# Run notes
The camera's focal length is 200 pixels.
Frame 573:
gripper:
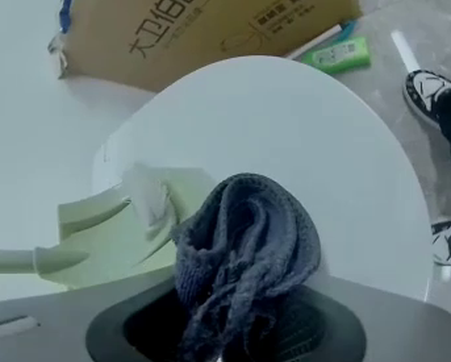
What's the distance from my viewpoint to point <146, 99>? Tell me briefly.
Point <146, 99> sits about 79.0 centimetres away.
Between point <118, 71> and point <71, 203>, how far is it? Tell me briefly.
~70.4 centimetres
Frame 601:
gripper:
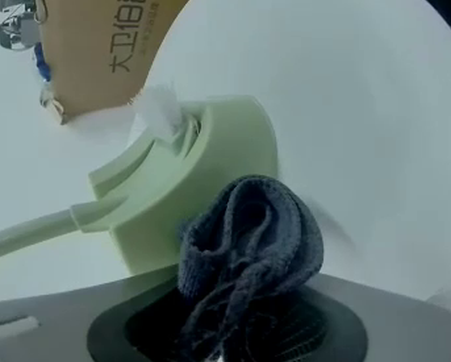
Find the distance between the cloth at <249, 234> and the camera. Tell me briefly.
That's 9.2 centimetres.
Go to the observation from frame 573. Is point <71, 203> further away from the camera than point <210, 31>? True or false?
False.
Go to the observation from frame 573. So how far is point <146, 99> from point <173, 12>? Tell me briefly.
Somewhere around 44.5 centimetres.
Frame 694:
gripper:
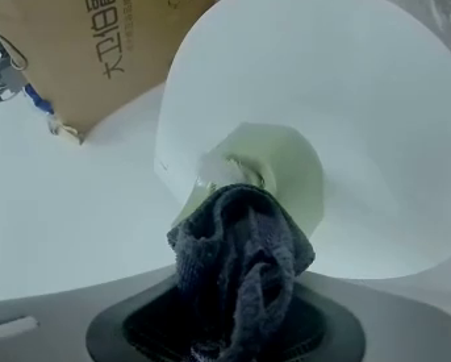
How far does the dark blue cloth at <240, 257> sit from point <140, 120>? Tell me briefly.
They're about 83.4 centimetres apart.
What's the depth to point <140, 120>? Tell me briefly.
Maybe 77.6 centimetres.
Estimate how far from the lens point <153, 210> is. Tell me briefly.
Roughly 73.9 centimetres from the viewpoint.
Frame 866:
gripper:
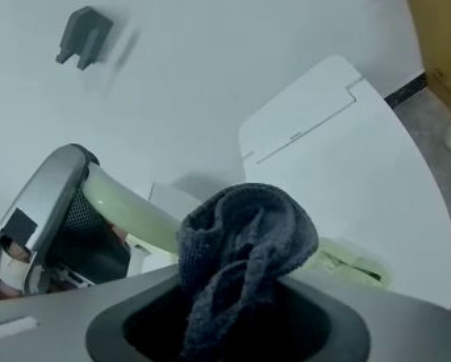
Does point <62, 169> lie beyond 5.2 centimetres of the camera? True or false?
True.
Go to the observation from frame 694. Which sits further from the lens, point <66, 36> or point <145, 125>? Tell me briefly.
Point <145, 125>.
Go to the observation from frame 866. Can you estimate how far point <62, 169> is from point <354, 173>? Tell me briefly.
About 44.2 centimetres.
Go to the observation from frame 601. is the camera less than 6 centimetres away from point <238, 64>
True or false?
False.
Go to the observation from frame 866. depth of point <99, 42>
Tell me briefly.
Its depth is about 47.3 centimetres.
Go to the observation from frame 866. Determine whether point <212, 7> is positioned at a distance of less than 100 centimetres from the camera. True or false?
True.
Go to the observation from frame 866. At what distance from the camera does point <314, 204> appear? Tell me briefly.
Approximately 40.5 centimetres.
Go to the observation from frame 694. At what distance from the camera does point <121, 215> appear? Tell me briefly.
The camera is 69.6 centimetres from point <121, 215>.
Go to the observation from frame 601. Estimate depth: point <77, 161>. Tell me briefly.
Maybe 63.1 centimetres.
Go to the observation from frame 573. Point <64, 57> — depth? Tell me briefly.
I'd say 47.2 centimetres.
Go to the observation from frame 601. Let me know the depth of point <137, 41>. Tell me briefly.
Its depth is about 49.5 centimetres.
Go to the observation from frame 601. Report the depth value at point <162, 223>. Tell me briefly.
Depth: 11.8 centimetres.
